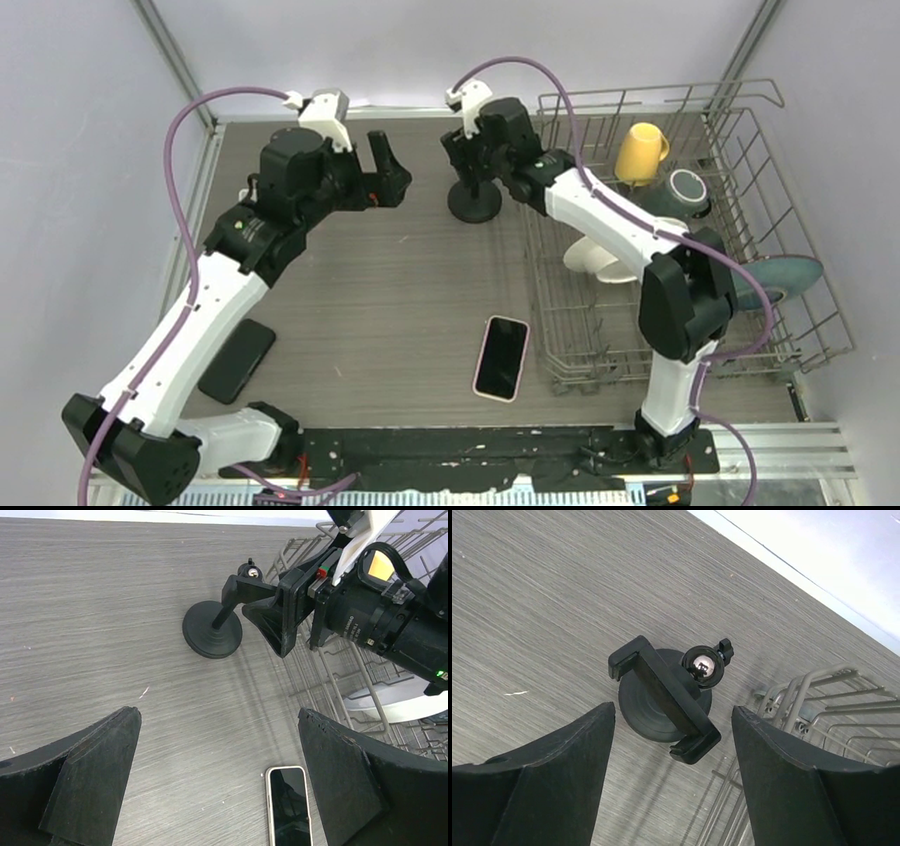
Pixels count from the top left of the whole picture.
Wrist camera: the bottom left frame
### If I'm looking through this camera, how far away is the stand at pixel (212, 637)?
Approximately 0.483m

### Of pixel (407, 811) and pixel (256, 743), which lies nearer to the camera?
Pixel (407, 811)

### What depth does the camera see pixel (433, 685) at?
Approximately 0.221m

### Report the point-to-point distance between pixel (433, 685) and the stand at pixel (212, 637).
Approximately 0.334m

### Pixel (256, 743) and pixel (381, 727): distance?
Approximately 0.292m

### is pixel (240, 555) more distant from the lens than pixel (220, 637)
Yep

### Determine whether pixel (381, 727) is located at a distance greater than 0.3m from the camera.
Yep

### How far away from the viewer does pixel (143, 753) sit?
Approximately 0.411m

